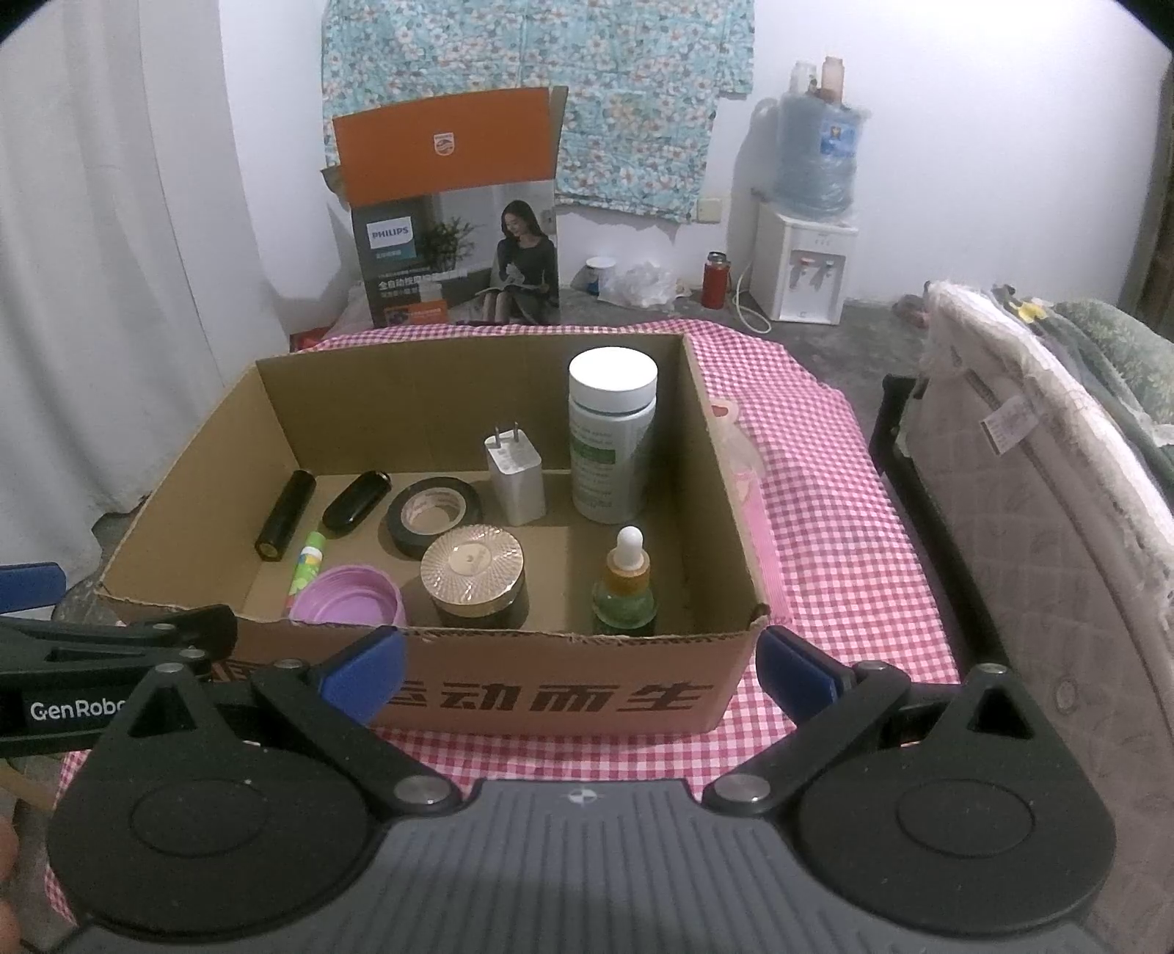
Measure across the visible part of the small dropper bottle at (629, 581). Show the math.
Actual size ~ 2.3 cm
Edges: (598, 581), (649, 581)
Size in pixels = 649 - 598 = 51 px
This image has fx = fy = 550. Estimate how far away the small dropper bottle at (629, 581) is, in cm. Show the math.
Distance from the camera = focal length * actual size / size in pixels = 550 * 2.3 / 51 = 24.8 cm
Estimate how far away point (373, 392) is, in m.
0.362
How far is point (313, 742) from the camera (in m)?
0.062
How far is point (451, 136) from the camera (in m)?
0.883
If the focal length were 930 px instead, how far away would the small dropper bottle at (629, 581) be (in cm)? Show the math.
Distance from the camera = focal length * actual size / size in pixels = 930 * 2.3 / 51 = 41.9 cm
